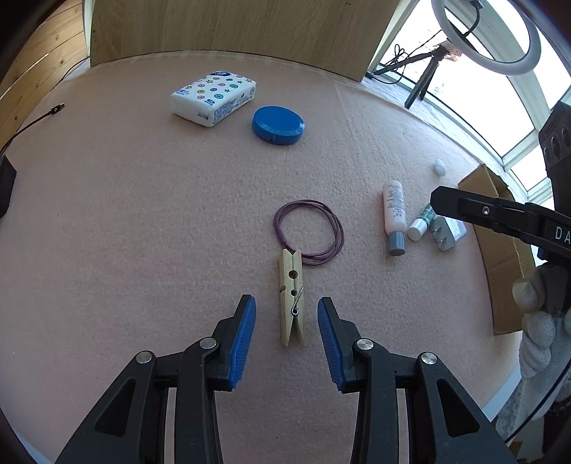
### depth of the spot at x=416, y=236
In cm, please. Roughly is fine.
18 centimeters

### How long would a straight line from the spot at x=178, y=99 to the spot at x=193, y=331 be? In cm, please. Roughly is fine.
19 centimeters

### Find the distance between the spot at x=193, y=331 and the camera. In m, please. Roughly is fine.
0.11 meters

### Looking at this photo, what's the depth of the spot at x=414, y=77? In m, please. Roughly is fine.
0.41 meters

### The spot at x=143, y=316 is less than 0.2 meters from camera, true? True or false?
true

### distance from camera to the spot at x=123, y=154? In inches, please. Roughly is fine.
6 inches

